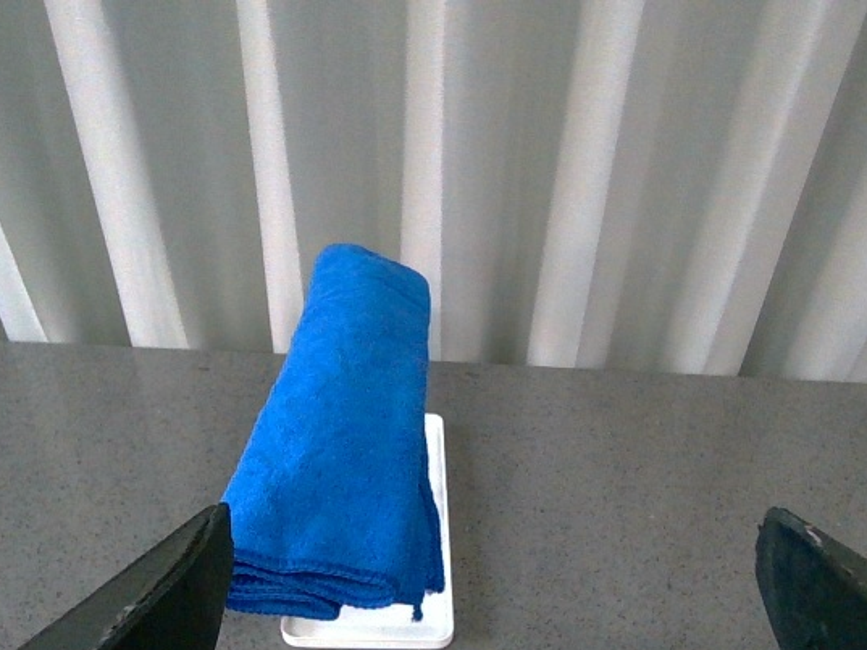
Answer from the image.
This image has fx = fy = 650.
Is the towel seen at (x=328, y=499) narrow enough to go between the gripper's fingers at their full opening of 200 mm?
Answer:
Yes
Which is it in the photo: is the towel seen at (x=328, y=499) up or down from the white tray seen at (x=389, y=628)?
Answer:
Up
